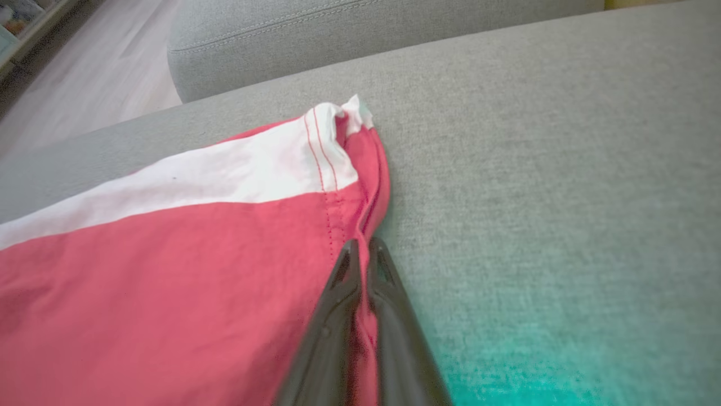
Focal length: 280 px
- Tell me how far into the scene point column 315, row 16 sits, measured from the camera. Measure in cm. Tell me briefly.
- From the lens, point column 315, row 16 is about 30.8cm away.
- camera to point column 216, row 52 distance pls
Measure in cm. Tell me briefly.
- Along the camera's viewing axis, point column 216, row 52 is 34.6cm out.
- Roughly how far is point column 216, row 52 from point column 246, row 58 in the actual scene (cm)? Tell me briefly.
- distance from point column 216, row 52 to point column 246, row 58 is roughly 4.3cm
